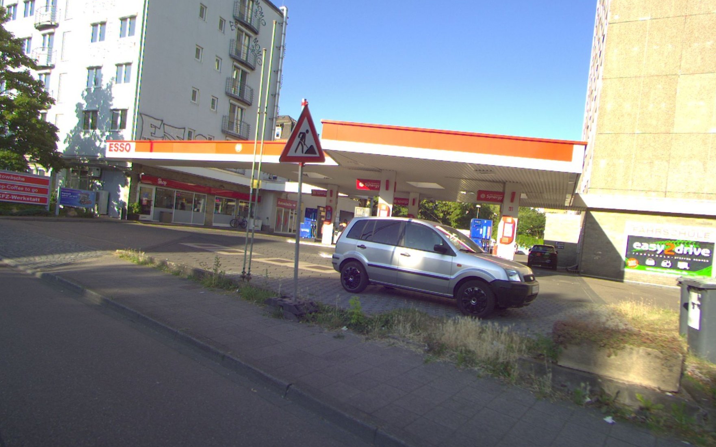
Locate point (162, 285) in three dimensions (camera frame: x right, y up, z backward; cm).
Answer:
(-366, -112, -757)

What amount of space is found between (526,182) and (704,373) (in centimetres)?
1128

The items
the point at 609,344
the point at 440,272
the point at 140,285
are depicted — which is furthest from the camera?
the point at 140,285

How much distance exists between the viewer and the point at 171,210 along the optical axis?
27.4 meters

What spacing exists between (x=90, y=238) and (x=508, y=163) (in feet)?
48.9

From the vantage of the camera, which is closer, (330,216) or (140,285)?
(140,285)

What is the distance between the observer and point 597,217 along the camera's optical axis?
20540 mm

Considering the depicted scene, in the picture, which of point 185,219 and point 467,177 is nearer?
point 467,177

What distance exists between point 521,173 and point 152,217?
2268 cm

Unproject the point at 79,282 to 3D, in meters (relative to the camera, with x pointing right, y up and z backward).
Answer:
(-4.90, -1.01, -7.13)

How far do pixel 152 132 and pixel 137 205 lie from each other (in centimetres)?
459

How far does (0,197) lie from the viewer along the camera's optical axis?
19.5 meters

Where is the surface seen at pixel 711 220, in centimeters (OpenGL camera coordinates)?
(1654, 15, -1843)

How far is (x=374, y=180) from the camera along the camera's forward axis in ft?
53.6

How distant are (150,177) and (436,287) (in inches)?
940

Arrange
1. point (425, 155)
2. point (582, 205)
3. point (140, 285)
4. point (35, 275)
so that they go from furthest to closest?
point (582, 205)
point (425, 155)
point (35, 275)
point (140, 285)

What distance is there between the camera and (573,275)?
20.9m

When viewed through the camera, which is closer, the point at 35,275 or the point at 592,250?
the point at 35,275

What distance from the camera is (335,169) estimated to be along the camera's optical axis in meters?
17.5

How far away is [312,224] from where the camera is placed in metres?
24.0

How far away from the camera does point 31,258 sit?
9.63m

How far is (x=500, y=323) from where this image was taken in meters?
6.21

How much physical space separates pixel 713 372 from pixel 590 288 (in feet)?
37.0
